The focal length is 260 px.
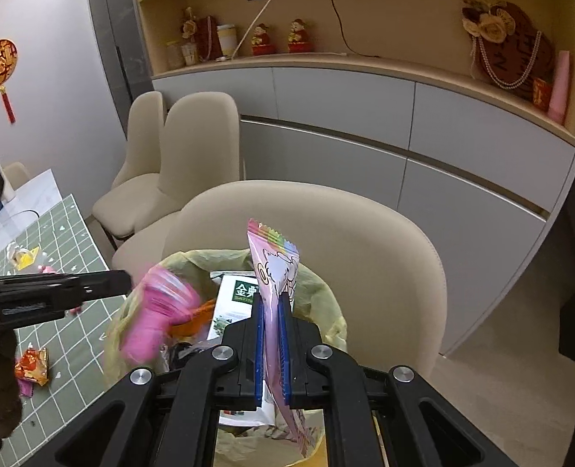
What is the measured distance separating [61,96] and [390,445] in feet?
7.543

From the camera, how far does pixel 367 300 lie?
26.9cm

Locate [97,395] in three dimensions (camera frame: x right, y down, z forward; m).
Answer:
(-0.224, 0.197, 0.209)

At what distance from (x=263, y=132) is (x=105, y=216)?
0.878 metres

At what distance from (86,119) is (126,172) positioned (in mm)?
829

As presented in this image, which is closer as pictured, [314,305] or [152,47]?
[314,305]

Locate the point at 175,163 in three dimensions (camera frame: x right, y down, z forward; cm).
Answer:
(-42.0, -26.7, 91.0)

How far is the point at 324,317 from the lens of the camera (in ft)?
0.780

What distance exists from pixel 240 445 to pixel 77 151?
2.263 meters

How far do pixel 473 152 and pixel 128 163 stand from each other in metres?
1.585

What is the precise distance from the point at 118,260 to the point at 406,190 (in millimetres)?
1008

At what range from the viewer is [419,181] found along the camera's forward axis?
0.606 meters

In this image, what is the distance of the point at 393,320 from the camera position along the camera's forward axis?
261mm

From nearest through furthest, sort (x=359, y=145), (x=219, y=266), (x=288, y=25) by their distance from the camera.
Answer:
(x=219, y=266) < (x=359, y=145) < (x=288, y=25)

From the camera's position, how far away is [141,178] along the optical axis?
1.291 metres

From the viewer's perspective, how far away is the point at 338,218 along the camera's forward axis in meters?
0.267

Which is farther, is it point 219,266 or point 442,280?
point 219,266

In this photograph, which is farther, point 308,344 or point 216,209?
point 216,209

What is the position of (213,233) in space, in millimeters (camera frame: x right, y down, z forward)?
(-88, 0, 305)

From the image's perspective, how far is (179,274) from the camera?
27.8 cm

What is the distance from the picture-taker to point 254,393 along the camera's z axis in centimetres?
6.3

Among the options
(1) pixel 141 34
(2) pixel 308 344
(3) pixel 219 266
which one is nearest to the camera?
(2) pixel 308 344

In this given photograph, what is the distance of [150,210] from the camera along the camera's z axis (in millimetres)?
992
